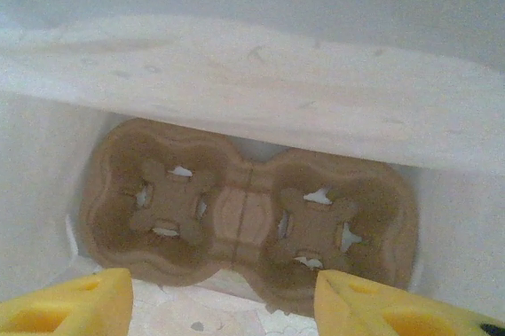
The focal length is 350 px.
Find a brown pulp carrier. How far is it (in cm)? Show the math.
Location: (243, 215)
Opposite edges: (82, 191), (416, 252)
Span in the image = √((416 − 82)² + (252 − 191)²) = 340 px
Actual span ≈ 22.1 cm
Depth = focal length × actual span / span in the image = 350 × 22.1 / 340 = 22.8 cm
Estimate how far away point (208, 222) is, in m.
0.239
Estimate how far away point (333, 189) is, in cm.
25.2
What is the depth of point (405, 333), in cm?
7.2
